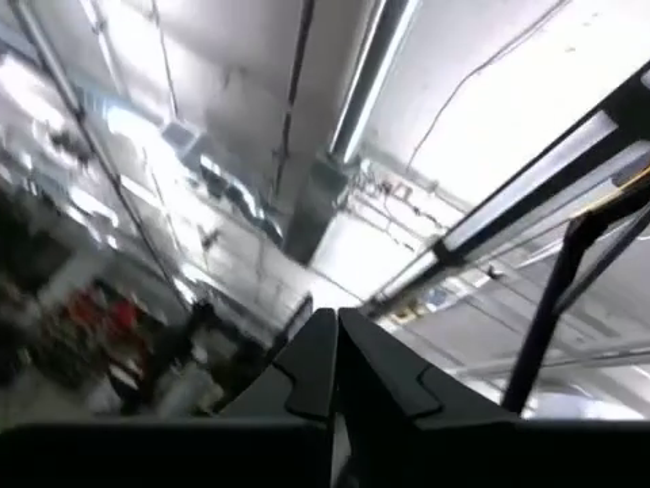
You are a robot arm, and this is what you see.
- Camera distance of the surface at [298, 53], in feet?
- 3.8 ft
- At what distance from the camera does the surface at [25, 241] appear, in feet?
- 13.3 ft
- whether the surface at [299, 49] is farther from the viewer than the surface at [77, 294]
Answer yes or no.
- no
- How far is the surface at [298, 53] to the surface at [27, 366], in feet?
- 14.1 ft
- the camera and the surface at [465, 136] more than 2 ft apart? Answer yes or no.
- yes
